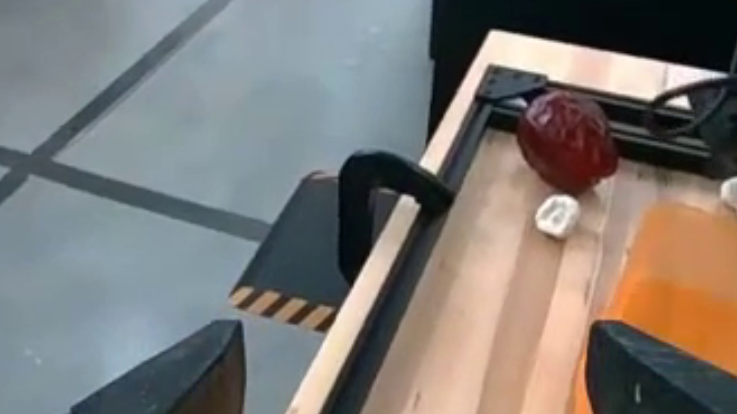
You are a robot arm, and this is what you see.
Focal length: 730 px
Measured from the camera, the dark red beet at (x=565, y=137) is 23.2 in away.
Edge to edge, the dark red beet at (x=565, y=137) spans 2.8 in.
